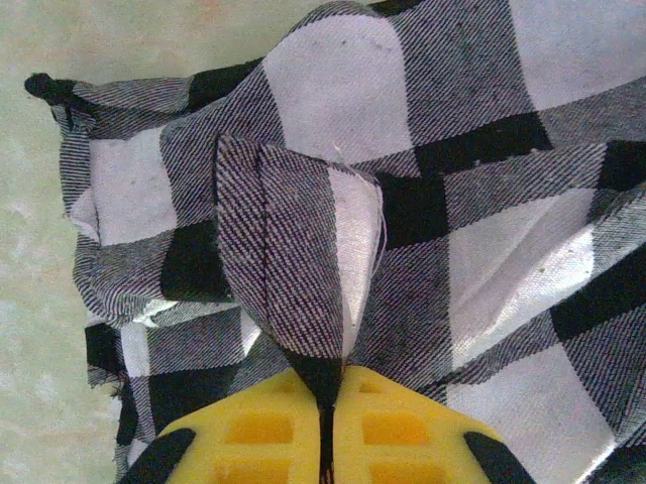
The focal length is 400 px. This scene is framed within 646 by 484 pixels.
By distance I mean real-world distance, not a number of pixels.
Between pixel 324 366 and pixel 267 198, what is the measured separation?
0.141 feet

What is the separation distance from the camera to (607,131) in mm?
122

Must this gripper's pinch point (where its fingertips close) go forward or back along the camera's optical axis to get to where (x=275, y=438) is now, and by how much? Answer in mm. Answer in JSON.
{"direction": "back", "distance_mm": 27}

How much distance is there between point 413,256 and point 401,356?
30 millimetres

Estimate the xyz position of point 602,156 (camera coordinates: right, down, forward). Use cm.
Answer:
(8.4, -2.5, 11.7)

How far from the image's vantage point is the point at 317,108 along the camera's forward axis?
11.0 centimetres

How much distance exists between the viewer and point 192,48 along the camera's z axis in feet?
0.467

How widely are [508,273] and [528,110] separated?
0.164 feet

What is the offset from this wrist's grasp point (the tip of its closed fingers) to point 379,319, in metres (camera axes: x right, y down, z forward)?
(0.016, -0.006, 0.026)

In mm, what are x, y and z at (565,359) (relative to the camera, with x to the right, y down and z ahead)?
(78, 38, 126)

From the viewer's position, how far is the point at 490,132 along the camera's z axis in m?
0.120

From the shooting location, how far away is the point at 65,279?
16.9 centimetres

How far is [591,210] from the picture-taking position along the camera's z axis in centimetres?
11.7

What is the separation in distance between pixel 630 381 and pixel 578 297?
0.094ft

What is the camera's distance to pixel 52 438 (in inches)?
7.47

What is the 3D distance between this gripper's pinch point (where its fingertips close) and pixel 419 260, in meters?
0.046

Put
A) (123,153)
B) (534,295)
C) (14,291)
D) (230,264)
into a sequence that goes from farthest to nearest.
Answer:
1. (14,291)
2. (123,153)
3. (534,295)
4. (230,264)

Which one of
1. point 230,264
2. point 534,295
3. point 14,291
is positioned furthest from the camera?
point 14,291

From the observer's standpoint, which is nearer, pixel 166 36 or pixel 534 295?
pixel 534 295

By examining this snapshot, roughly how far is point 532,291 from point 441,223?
3.3 cm

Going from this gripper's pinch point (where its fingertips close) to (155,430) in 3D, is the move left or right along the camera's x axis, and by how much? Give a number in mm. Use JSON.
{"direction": "left", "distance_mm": 66}

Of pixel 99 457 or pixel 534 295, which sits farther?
pixel 99 457

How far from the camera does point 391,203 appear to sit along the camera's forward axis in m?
0.121

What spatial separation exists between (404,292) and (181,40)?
0.118 m

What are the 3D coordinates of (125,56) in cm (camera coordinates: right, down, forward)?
(-7.3, -6.8, 14.5)

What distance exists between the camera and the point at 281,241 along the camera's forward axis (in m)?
0.097

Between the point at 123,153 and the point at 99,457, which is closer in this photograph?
the point at 123,153
